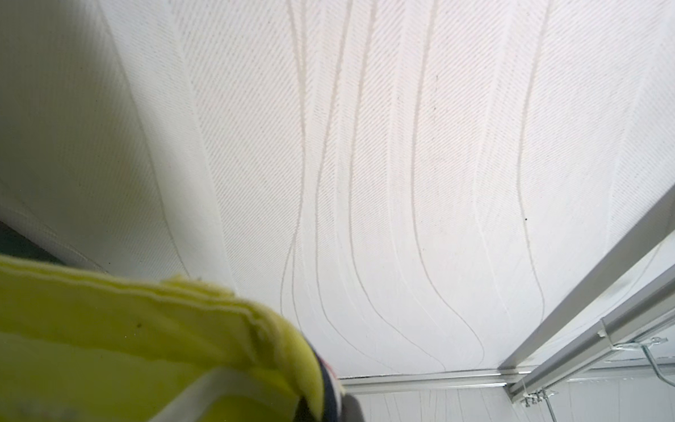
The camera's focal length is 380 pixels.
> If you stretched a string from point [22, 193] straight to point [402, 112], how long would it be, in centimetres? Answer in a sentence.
A straight line from point [22, 193] to point [402, 112] would be 29.3 centimetres long.
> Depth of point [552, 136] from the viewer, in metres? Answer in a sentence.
Point [552, 136] sits 0.256 metres from the camera.
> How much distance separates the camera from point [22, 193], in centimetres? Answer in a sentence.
Relative to the camera, point [22, 193] sits at a depth of 28.9 centimetres.
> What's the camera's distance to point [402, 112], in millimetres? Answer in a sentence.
The estimated depth of point [402, 112] from the camera is 235 millimetres.
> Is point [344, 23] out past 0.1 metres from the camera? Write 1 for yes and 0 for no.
1
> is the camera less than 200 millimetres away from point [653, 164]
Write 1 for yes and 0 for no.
0
